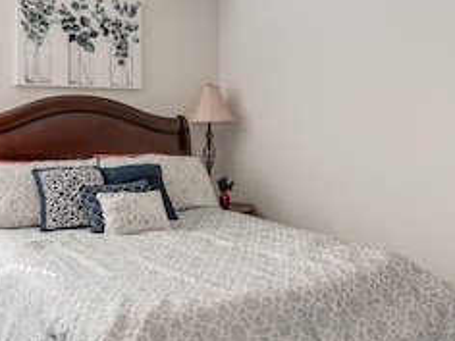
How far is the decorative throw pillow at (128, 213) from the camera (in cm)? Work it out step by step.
Edge pixels: (101, 215), (165, 209)
Actual size ≈ 35.0 cm
Size in the image = √((165 - 101)² + (215 - 209)²) = 64 px
Focal length ≈ 550 px
Depth = focal length · actual size / size in the image = 550 · 35.0 / 64 = 300.8 cm
